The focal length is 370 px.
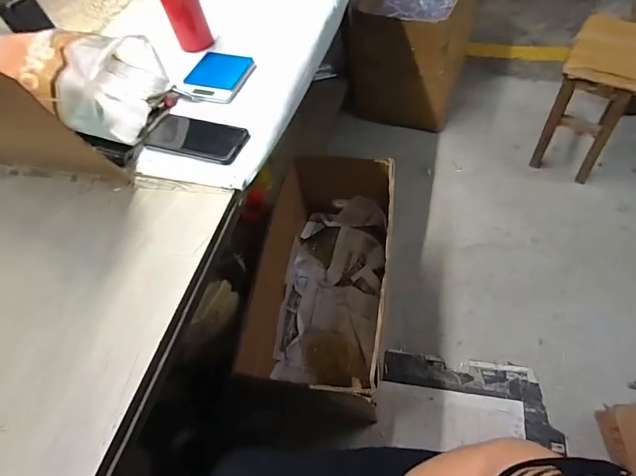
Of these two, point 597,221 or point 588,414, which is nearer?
point 588,414

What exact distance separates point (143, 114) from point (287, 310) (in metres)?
0.62

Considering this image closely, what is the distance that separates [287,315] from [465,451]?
2.523ft

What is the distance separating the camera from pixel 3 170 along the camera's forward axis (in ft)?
2.21

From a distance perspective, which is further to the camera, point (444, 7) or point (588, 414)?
point (444, 7)

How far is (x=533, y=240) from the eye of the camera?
1270 millimetres

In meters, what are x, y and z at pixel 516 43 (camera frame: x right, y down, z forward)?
(1.063, -1.040, 1.880)

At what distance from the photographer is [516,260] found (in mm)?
1255

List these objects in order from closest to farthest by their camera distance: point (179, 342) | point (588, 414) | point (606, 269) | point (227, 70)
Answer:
point (227, 70)
point (179, 342)
point (588, 414)
point (606, 269)

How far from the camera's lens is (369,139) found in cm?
154.8

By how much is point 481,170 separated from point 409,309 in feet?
2.30

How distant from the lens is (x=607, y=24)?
108.3cm

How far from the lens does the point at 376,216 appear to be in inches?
47.79

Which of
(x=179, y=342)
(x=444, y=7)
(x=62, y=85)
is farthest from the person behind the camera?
(x=444, y=7)

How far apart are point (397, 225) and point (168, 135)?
843 millimetres

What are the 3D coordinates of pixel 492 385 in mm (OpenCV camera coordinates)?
(513, 434, 1041)

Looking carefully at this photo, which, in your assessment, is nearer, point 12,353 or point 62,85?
point 12,353

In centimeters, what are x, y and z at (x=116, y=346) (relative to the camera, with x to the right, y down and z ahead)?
(-23.5, 12.9, 47.0)

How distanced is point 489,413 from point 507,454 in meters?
0.79

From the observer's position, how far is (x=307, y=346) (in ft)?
3.49

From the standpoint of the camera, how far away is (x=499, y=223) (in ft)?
4.41

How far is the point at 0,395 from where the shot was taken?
46.7 centimetres

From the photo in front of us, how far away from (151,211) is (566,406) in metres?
1.14
